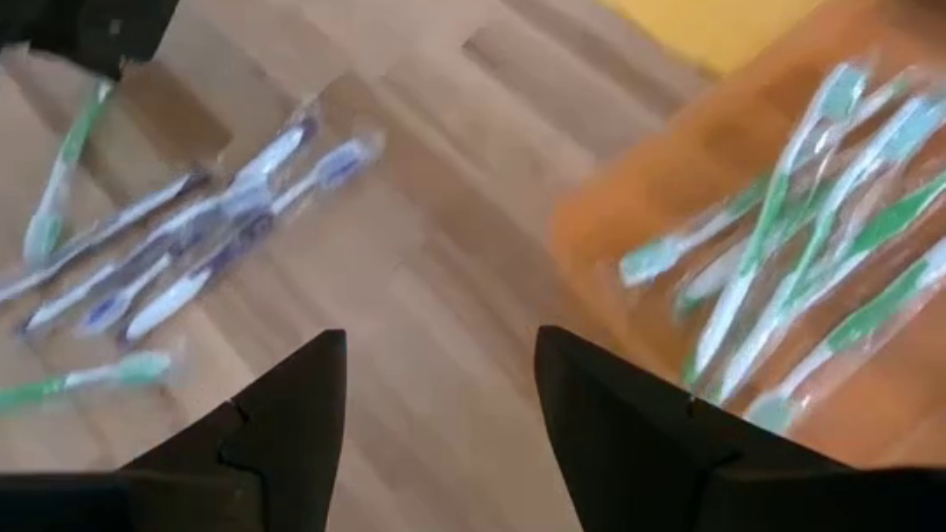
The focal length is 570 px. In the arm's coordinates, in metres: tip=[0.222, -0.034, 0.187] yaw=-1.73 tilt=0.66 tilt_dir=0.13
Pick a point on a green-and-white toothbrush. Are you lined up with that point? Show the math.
Green-and-white toothbrush: at (776, 408)
Where the gripper would land, going straight down: (499, 385)
Error right in the picture ~ 0.130 m
Error up in the picture ~ -0.011 m
Picture right, in the arm's axes = (cos(yaw), sin(yaw)) = (cos(-1.73), sin(-1.73)) = (-0.159, -0.987)
Picture up, in the arm's axes = (-sin(yaw), cos(yaw)) = (0.987, -0.159)
Move = error right * picture right + error up * picture up = 0.130 * (-0.159, -0.987) + (-0.011) * (0.987, -0.159) = (-0.032, -0.127) m
New position = tip + move = (0.222, -0.034) + (-0.032, -0.127) = (0.190, -0.161) m
Length of the move = sqrt((-0.032)**2 + (-0.127)**2) = 0.131 m
Lined up (within 0.02 m)? 0.131 >= 0.02, so no
